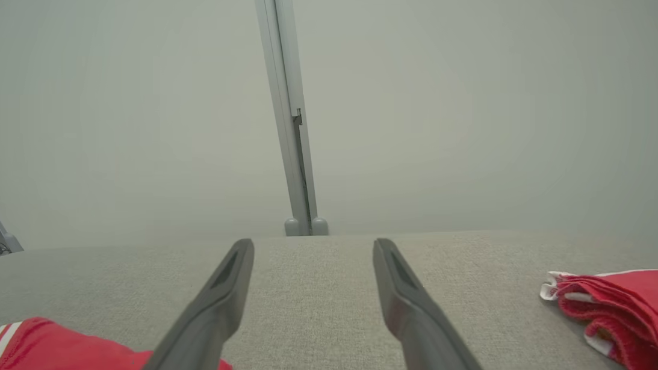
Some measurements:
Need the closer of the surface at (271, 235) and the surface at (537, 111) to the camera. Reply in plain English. Looking at the surface at (271, 235) and the surface at (537, 111), what sits nearer the lens is the surface at (537, 111).
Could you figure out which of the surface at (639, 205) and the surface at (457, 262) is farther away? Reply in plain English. Of the surface at (639, 205) and the surface at (457, 262), the more remote from the camera is the surface at (639, 205).
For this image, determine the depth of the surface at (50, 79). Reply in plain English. The distance from the camera to the surface at (50, 79) is 684 mm.
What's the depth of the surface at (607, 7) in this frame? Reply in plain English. From the viewpoint of this photo, the surface at (607, 7) is 547 mm away.
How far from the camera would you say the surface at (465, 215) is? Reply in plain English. From where the picture was taken, the surface at (465, 215) is about 700 mm away.
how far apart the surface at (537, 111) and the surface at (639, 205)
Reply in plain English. The vector from the surface at (537, 111) to the surface at (639, 205) has a length of 320 mm.
